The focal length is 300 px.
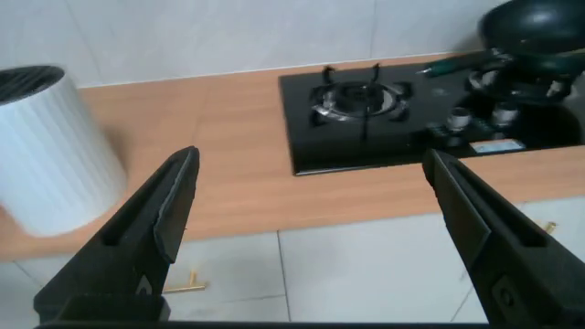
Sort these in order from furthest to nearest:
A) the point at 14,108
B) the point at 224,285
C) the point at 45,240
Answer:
the point at 224,285 > the point at 45,240 > the point at 14,108

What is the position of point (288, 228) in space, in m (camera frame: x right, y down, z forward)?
(-0.004, 0.096, 0.434)

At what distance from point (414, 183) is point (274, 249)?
9.84 inches

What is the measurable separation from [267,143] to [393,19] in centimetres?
58.0

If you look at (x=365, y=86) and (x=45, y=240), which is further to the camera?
(x=365, y=86)

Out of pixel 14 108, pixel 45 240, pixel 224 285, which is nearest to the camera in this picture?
pixel 14 108

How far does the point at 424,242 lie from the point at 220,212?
1.114 ft

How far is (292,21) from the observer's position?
0.812m

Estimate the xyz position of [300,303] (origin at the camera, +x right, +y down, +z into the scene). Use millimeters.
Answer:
(20, 302, 635)

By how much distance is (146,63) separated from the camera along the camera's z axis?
2.750ft

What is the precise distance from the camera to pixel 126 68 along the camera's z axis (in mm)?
841

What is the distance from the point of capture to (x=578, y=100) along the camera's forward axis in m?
0.613

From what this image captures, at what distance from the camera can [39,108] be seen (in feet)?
1.160

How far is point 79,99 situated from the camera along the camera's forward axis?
41.2 cm

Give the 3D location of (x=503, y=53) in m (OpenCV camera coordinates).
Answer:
(0.455, -0.235, 0.631)

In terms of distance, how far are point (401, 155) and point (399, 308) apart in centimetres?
40.8

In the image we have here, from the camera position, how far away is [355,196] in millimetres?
457

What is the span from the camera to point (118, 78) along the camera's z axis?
33.62 inches

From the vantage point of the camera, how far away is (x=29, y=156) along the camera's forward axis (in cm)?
36.5

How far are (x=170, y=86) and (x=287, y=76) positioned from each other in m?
0.291

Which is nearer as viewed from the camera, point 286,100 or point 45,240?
point 45,240

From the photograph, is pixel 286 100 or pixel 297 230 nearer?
pixel 297 230

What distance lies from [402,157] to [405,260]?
18.7 cm
